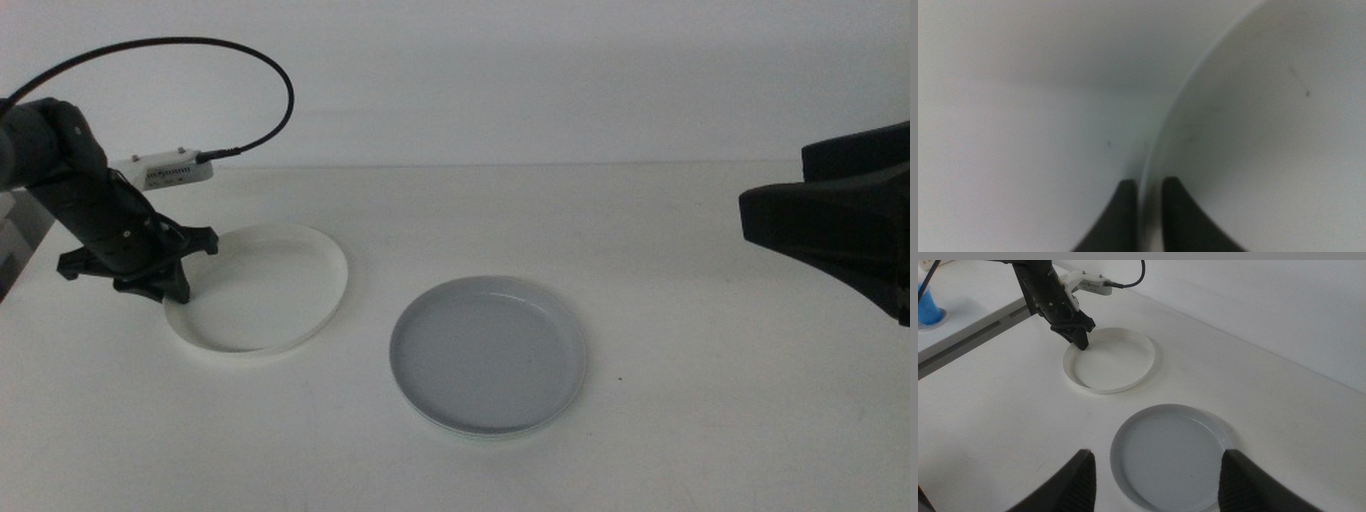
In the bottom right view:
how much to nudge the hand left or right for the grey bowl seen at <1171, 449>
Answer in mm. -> right by 37 millimeters
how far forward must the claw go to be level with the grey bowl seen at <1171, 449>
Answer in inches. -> 13.1 inches
